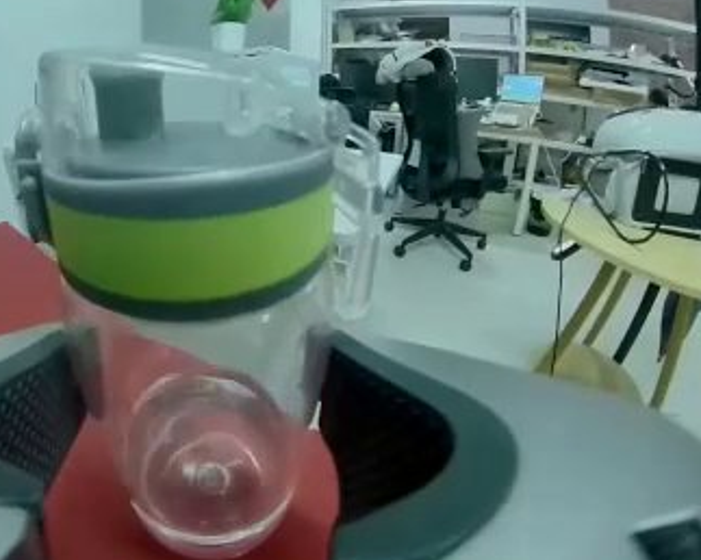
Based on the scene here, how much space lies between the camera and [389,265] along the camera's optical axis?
6.589 ft

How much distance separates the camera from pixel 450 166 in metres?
1.820

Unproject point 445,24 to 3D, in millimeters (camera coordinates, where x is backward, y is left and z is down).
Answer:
(-3580, -1495, -3032)

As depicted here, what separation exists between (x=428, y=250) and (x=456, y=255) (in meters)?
0.178

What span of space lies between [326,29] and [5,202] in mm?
3467

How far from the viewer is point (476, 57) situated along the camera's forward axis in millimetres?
2612

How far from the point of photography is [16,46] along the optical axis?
52.2 centimetres

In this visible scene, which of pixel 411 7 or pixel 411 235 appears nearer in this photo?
pixel 411 235

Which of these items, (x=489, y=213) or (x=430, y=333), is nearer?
(x=430, y=333)

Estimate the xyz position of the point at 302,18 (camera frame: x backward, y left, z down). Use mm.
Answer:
(-2429, 257, -2366)

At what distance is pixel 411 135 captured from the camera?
1.950 m

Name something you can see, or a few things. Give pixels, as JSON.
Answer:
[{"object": "bottle", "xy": [187, 226]}]

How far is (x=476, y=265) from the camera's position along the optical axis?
83.98 inches

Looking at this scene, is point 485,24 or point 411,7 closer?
point 411,7

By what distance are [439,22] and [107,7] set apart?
4.148 meters

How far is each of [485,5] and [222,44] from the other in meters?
3.267

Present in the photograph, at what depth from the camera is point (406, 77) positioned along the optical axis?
1.597m

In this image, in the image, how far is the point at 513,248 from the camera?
7.818ft
